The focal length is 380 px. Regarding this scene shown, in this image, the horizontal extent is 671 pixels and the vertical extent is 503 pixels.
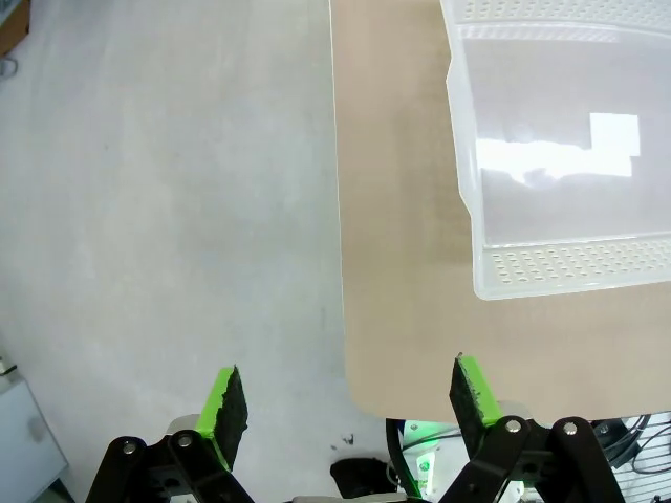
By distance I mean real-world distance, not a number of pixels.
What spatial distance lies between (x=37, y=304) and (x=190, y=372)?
1.257 m

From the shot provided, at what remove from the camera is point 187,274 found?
4.860 feet

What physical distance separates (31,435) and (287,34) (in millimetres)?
3378

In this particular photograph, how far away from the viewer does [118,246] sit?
1.540 metres

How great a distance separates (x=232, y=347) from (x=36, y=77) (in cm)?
181.6

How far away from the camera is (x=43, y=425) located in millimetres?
2283

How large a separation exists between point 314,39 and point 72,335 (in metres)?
2.030

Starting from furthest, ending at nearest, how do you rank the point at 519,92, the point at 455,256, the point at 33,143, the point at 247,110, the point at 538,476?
the point at 33,143
the point at 247,110
the point at 455,256
the point at 519,92
the point at 538,476

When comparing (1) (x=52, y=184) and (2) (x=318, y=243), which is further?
(1) (x=52, y=184)

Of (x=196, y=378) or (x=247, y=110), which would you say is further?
(x=196, y=378)

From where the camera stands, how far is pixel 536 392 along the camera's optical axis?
0.323 metres

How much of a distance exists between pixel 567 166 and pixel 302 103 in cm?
104.6

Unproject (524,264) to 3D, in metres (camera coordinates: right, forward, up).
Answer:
(0.143, 0.262, -0.006)

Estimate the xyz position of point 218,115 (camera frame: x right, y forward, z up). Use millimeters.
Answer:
(-417, 1253, 505)

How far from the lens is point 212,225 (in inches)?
54.58

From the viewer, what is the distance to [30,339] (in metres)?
2.027

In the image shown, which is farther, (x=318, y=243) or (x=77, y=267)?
(x=77, y=267)

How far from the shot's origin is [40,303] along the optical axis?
185.7cm

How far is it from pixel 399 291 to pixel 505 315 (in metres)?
0.098

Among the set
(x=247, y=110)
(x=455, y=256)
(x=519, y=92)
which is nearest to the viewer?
(x=519, y=92)

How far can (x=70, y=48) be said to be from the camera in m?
1.333

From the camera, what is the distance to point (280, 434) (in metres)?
1.627

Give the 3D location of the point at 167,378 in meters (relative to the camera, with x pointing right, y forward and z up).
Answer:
(-0.837, 1.700, -0.607)
